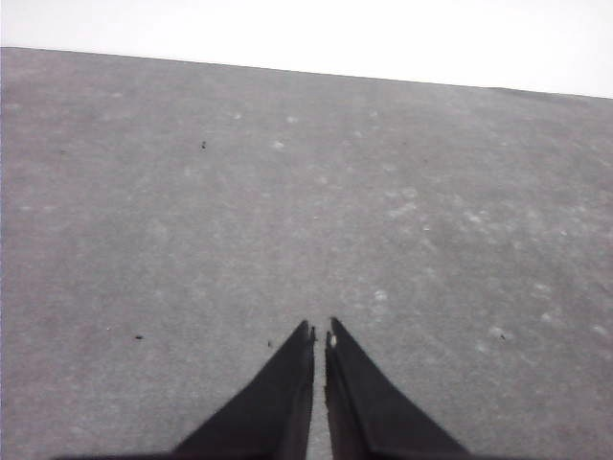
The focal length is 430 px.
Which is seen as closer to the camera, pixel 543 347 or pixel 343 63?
pixel 543 347

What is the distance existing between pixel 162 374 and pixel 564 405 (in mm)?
222

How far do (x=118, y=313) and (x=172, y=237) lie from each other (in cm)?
7.9

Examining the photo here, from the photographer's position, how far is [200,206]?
362 mm

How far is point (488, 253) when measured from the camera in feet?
1.161

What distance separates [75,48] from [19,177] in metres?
0.368

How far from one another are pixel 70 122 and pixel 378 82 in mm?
442

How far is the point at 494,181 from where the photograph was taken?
457 mm

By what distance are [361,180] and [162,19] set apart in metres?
0.415

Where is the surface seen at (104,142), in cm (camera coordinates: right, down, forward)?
(-21.1, -8.6, 43.1)

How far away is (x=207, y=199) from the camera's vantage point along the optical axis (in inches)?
14.56

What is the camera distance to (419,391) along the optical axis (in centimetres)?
24.1

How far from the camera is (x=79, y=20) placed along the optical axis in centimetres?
61.6

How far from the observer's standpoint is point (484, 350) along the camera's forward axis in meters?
0.271

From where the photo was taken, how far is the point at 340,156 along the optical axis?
0.468 m

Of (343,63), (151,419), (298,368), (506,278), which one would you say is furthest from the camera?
(343,63)

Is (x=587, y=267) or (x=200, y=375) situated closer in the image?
(x=200, y=375)

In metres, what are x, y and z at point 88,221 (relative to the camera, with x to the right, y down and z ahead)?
(-0.173, -0.006, 0.328)

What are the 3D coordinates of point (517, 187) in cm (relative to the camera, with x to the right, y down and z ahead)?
(20.6, -4.3, 45.2)

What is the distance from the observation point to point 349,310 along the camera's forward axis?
284 mm

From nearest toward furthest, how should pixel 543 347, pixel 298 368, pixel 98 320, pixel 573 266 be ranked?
pixel 298 368
pixel 98 320
pixel 543 347
pixel 573 266

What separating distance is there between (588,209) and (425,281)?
0.743 ft
